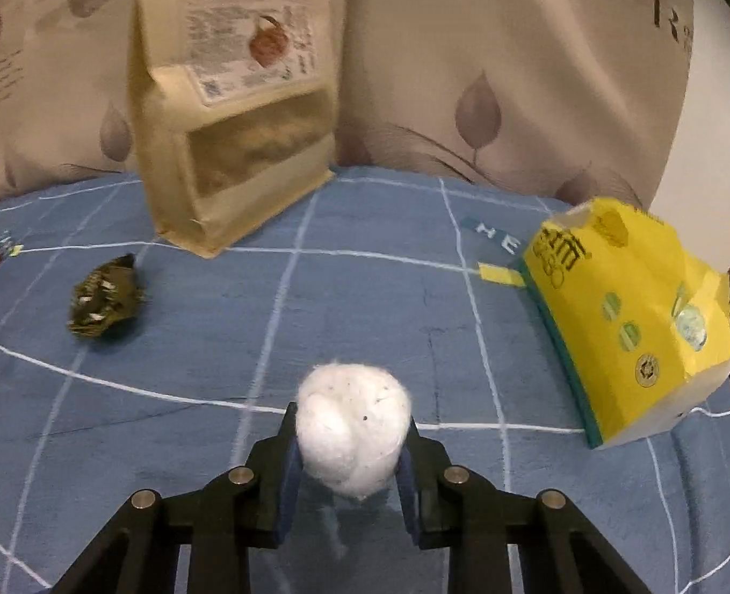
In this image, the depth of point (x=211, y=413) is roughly 137 mm.
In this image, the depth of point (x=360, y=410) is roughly 89 mm.
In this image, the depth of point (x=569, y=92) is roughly 253 mm.
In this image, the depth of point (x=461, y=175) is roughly 360 mm.
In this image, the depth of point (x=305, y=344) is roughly 171 mm.
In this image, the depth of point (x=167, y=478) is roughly 110 mm.
